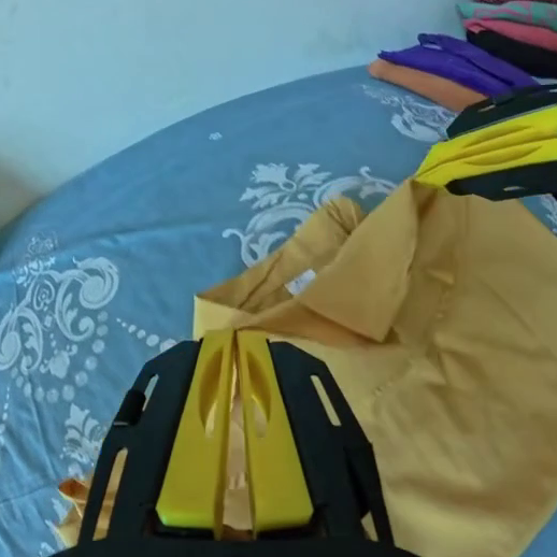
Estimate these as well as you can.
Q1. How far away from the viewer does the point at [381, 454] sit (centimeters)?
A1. 36.9 cm

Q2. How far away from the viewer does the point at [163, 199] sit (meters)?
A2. 0.748 m

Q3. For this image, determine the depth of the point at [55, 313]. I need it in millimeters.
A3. 584 mm

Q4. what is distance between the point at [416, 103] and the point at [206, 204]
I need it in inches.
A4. 34.1 in

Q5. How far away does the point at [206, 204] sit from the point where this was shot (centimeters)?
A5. 71.5 cm

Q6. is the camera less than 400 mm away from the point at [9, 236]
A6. no

